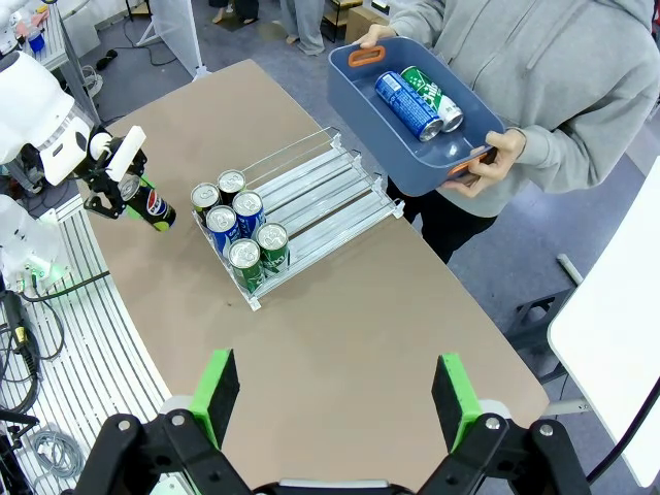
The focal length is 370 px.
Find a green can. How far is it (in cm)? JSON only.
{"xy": [450, 113], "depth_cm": 57.7}
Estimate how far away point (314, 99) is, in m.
2.101
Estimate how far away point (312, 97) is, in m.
2.104
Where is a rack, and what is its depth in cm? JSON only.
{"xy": [315, 188], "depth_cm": 80.1}
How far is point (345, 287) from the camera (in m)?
0.718
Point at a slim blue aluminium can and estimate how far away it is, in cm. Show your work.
Position in the image: (221, 217)
Opposite edges: (211, 234), (238, 228)
Size in pixels = √((238 - 211)² + (234 - 228)²) = 28 px
True size ≈ 4.7 cm
Distance = focal length · true size / size in pixels = 370 · 4.7 / 28 = 62.1 cm
